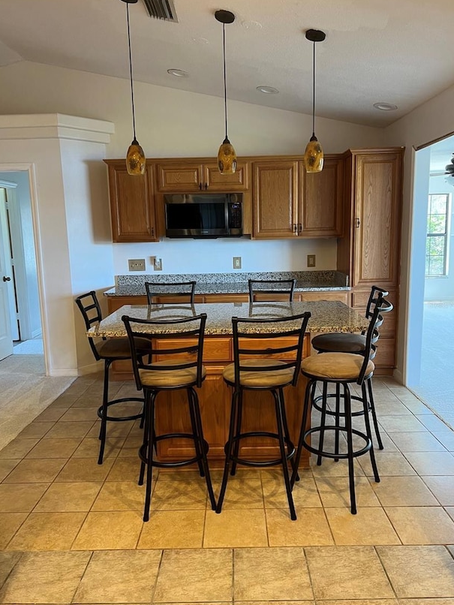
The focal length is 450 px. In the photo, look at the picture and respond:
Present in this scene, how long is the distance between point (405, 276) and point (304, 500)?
248 centimetres

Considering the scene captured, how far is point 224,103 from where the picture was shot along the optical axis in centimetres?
461

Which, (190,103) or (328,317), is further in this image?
(190,103)

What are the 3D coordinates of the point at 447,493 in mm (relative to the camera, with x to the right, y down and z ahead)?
(1247, 1079, 2524)

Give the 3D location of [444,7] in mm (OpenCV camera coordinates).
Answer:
(1094, -1484, 2255)

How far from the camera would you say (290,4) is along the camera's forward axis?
8.13 feet

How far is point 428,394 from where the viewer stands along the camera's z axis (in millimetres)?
4001

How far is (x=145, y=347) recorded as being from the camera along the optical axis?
2.99 metres

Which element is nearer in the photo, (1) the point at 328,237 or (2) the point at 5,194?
(1) the point at 328,237

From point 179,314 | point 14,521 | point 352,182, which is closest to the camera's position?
point 14,521

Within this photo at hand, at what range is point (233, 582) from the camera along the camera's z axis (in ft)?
6.31

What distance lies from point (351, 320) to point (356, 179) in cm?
206

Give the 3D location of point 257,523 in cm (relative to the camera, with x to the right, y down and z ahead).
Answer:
(15, 113, 229)

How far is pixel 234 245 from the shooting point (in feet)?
16.3

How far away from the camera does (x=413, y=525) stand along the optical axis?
2261 millimetres

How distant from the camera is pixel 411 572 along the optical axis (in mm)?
1959

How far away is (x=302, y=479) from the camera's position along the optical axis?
2.69 meters

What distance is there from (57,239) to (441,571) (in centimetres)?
419

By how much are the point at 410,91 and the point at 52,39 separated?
3017 millimetres

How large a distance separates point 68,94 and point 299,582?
4820 millimetres

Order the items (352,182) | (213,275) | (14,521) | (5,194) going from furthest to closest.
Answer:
(5,194) > (213,275) > (352,182) > (14,521)

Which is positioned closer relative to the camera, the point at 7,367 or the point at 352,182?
the point at 352,182

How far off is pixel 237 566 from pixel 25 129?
429cm
